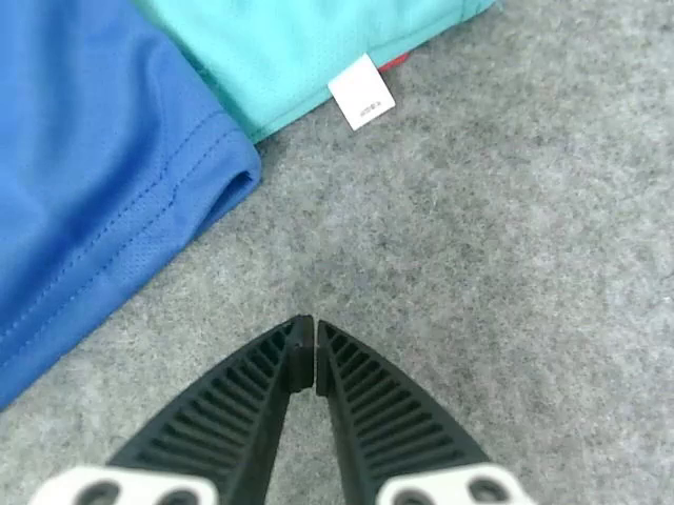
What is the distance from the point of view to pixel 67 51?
14.2 centimetres

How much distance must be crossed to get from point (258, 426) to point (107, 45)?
121 mm

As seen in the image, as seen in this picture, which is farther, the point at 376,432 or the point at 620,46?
the point at 620,46

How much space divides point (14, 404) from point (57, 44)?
106 millimetres

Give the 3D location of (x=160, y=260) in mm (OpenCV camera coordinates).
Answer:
(-53, 2, 135)

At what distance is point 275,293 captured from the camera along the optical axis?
14.0 centimetres

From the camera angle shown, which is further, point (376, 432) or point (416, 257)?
point (416, 257)

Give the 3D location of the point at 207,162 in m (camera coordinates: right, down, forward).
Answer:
(-0.038, -0.025, 0.131)

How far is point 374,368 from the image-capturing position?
0.110 m

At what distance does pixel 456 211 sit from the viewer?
0.467ft

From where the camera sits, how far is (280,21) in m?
0.138

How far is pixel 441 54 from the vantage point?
147mm

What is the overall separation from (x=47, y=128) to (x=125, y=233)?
0.124 feet

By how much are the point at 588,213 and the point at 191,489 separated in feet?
0.423

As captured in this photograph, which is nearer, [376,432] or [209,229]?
[376,432]

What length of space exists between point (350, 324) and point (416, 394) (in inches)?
1.76

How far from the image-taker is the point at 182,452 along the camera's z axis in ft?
0.269

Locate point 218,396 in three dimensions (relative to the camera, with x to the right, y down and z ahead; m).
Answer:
(-0.026, 0.029, 0.095)

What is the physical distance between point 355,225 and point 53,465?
110 millimetres

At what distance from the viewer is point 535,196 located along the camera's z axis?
0.143 meters

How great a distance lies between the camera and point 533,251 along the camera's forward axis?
142mm
